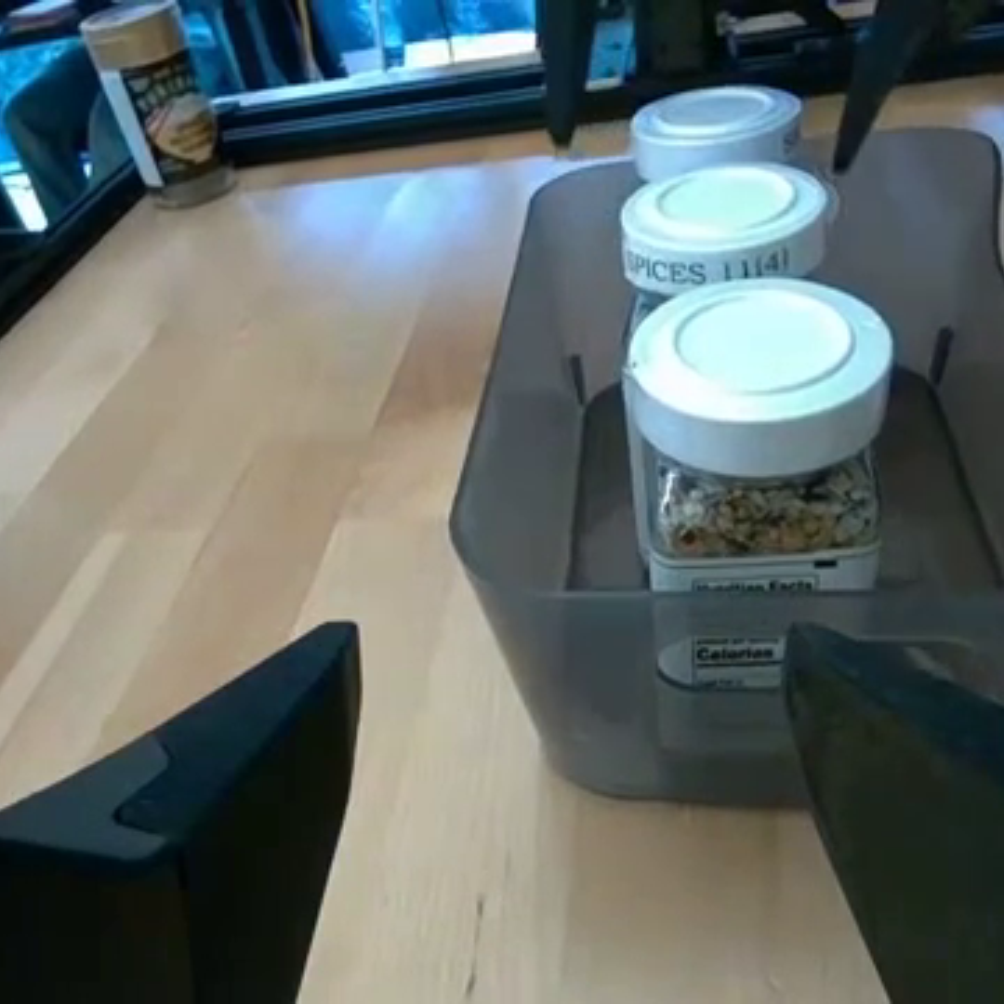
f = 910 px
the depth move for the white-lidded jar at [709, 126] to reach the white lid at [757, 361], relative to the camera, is closer
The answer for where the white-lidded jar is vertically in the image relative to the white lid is up.
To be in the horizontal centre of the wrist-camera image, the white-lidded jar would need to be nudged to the left.
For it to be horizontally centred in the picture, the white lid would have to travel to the left.
